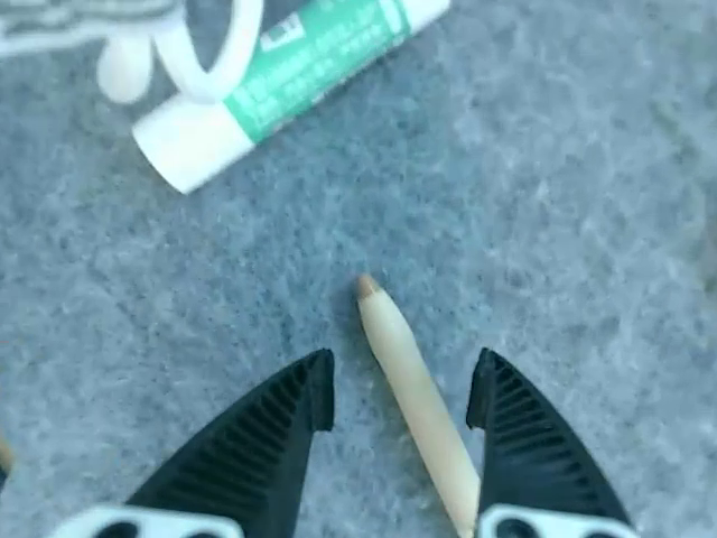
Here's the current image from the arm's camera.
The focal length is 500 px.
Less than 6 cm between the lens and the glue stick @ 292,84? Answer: no
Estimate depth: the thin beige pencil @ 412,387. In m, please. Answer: 0.13 m
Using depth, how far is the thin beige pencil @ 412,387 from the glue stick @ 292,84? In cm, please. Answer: 8 cm
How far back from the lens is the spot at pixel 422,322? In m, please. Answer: 0.13 m
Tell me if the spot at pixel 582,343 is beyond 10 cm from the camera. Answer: yes
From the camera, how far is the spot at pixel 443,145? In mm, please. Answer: 130 mm
